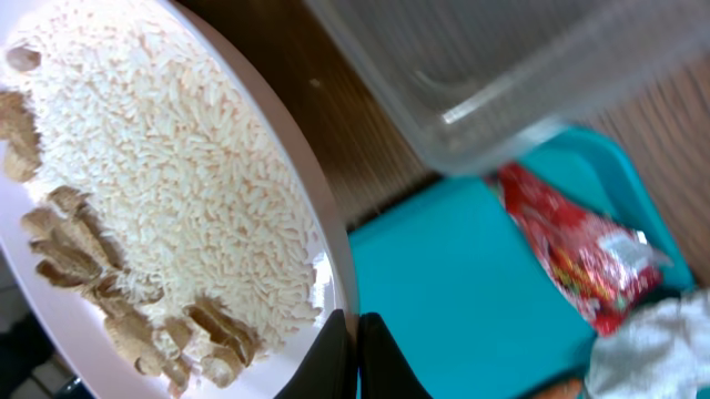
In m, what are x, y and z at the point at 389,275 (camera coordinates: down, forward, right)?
(0.057, 0.276, 0.025)

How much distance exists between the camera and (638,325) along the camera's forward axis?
23.7cm

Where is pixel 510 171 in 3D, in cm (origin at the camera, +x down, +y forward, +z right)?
(-1.9, 23.6, 10.1)

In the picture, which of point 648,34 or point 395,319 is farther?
point 395,319

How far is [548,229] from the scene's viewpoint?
0.772ft

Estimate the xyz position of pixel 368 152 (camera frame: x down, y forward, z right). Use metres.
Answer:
(-0.034, 0.253, 0.008)

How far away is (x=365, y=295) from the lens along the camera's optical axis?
0.28 m

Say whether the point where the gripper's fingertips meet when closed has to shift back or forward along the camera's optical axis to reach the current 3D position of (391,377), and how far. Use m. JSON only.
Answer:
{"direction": "back", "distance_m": 0.035}

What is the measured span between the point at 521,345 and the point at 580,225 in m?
0.11

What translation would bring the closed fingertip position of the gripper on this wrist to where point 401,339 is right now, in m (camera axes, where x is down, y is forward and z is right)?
(0.079, 0.196, 0.036)

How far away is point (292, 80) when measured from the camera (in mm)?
245

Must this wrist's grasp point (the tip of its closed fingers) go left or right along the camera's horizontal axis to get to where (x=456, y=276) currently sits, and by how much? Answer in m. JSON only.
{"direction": "right", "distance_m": 0.075}

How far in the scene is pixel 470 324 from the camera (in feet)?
0.91

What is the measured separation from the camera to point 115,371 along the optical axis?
0.468ft

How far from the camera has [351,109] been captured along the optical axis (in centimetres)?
24.6

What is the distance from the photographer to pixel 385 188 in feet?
0.85

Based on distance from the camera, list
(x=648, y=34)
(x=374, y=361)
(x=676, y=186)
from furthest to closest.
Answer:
(x=676, y=186), (x=648, y=34), (x=374, y=361)

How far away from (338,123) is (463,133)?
0.08 metres

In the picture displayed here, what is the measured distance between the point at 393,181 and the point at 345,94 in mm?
68

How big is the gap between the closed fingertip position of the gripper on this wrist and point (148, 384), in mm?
112

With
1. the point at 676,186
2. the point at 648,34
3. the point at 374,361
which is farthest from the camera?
the point at 676,186

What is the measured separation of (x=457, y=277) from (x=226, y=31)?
0.781ft

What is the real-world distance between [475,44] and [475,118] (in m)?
0.04

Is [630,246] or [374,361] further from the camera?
[630,246]

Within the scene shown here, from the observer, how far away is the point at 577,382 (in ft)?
0.87

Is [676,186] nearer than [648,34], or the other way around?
[648,34]

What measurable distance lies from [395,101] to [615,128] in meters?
0.14
